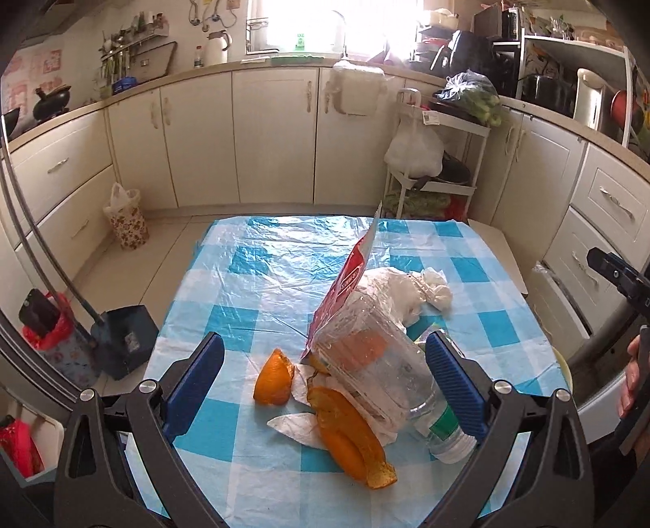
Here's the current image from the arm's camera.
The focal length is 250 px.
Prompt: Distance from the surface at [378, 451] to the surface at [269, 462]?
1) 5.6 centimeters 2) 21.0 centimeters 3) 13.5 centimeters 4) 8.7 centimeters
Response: 4

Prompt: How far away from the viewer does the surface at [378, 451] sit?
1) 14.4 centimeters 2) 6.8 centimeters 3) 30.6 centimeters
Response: 1

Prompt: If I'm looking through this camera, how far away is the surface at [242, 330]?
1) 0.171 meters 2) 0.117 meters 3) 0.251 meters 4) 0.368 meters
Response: 3

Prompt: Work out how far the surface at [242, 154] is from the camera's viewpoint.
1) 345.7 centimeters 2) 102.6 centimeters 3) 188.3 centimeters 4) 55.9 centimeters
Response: 2

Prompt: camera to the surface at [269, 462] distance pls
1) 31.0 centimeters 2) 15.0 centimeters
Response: 2

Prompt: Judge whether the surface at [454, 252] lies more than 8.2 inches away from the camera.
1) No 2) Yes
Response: 2

